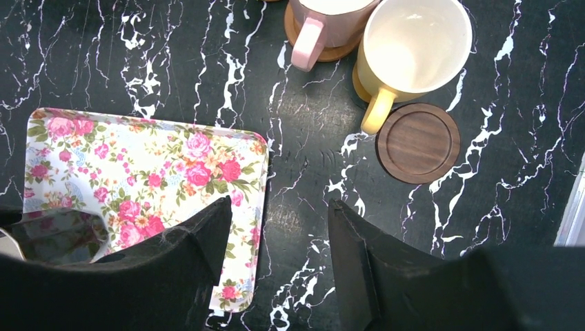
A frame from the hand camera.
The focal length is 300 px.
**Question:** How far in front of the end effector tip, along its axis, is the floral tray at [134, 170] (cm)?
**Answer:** 15.0

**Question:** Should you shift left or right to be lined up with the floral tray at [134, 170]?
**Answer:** left

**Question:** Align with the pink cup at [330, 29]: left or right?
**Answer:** right

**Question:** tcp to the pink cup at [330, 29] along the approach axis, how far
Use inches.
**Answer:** 6.4

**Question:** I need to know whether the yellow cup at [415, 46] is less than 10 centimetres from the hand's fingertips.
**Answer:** nope

